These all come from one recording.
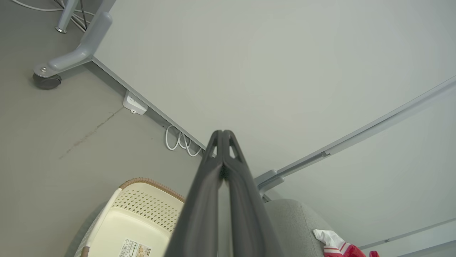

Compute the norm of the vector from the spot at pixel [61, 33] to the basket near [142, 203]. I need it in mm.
In the real scene, the spot at pixel [61, 33] and the basket near [142, 203] are separated by 737 mm, point to point.
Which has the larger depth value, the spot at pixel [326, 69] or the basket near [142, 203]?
Given the spot at pixel [326, 69] and the basket near [142, 203], the farther one from the lens is the spot at pixel [326, 69].
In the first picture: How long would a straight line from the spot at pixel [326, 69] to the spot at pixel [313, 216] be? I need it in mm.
A straight line from the spot at pixel [326, 69] to the spot at pixel [313, 216] would be 529 mm long.
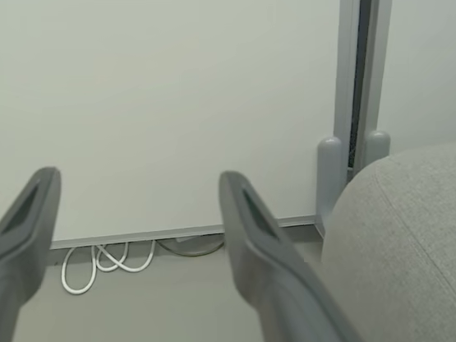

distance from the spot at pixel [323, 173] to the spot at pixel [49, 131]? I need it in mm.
The estimated distance from the spot at pixel [49, 131] to the spot at pixel [323, 173] is 489 mm.
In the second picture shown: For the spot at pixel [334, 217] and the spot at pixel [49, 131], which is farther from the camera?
Between the spot at pixel [334, 217] and the spot at pixel [49, 131], the one lying at greater depth is the spot at pixel [49, 131].
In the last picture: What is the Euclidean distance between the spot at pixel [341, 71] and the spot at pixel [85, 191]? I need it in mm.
Between the spot at pixel [341, 71] and the spot at pixel [85, 191], the distance is 482 mm.
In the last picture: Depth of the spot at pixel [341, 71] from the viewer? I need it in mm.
The distance from the camera to the spot at pixel [341, 71] is 675 mm.
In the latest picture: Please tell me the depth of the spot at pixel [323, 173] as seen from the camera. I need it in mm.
In camera coordinates, the spot at pixel [323, 173] has a depth of 762 mm.
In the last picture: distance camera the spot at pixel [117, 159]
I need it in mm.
Along the camera's viewing axis, the spot at pixel [117, 159] is 691 mm out.
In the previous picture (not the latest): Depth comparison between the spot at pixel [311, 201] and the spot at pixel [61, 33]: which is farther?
Of the spot at pixel [311, 201] and the spot at pixel [61, 33], the camera is farther from the spot at pixel [311, 201].
